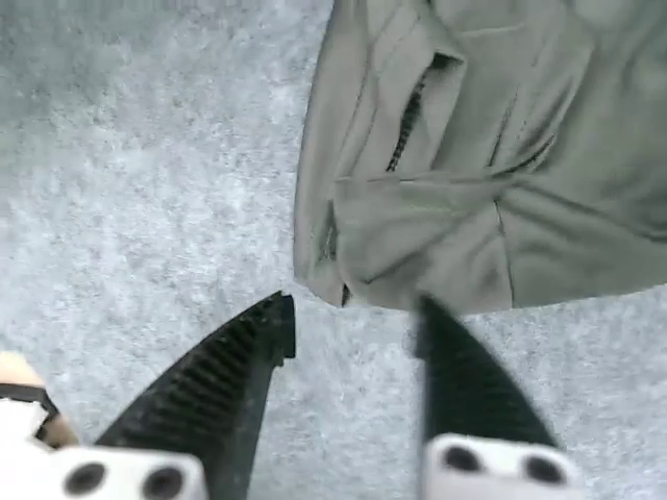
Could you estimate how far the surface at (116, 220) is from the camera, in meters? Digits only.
0.20
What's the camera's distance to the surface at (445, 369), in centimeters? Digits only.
10
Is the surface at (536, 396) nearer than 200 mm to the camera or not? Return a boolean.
false
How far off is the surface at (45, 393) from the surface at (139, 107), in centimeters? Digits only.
16
